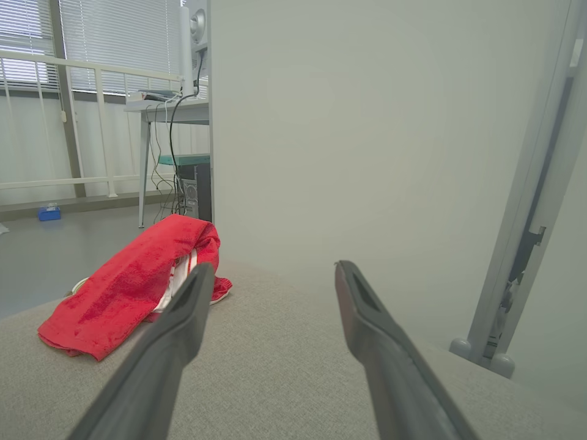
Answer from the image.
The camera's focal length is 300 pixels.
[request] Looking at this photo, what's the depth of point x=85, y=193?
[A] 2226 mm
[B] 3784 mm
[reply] [A]
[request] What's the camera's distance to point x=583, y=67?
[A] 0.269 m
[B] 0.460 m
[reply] [B]
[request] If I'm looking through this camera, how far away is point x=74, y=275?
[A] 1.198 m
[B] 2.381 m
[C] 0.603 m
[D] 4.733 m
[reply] [A]
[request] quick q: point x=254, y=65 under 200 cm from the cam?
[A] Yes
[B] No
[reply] [A]
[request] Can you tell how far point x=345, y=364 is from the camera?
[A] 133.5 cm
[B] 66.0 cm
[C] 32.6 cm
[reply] [C]
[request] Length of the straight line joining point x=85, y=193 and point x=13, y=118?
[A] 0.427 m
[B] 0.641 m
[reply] [B]
